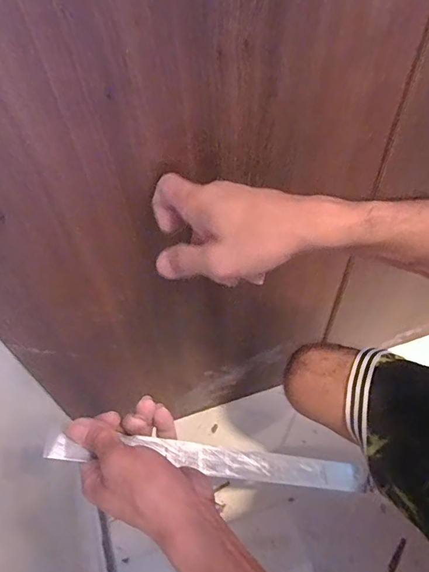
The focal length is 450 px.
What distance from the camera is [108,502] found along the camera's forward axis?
1.123 ft

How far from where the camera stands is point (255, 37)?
1.052 feet

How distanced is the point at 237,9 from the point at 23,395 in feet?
1.53

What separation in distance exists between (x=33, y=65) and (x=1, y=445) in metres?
0.35

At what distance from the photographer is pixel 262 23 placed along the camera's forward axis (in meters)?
0.31

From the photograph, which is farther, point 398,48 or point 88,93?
point 398,48

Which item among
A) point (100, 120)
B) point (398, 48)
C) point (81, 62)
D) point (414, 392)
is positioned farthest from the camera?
point (414, 392)

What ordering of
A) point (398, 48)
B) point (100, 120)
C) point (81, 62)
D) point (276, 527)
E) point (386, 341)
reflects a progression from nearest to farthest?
1. point (81, 62)
2. point (100, 120)
3. point (398, 48)
4. point (276, 527)
5. point (386, 341)

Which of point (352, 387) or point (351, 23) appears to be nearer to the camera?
point (351, 23)

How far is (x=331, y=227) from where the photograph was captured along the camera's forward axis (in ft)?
1.05

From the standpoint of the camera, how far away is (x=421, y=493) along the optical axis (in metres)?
0.47

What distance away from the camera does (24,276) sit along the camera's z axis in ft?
1.45

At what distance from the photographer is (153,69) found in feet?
1.03

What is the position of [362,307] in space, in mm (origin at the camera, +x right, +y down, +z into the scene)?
(296, 44, 899)

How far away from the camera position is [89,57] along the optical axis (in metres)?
0.30

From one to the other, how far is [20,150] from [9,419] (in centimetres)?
29.1

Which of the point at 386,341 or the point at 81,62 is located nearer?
the point at 81,62

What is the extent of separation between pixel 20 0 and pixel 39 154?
0.10 metres

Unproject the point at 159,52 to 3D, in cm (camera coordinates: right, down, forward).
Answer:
(-3.8, -16.0, 30.8)

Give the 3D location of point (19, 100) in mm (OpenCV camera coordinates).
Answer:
(-131, -125, 302)

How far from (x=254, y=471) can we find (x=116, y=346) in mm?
261

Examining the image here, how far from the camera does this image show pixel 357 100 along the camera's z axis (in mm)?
395

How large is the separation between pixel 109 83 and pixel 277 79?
0.13 meters
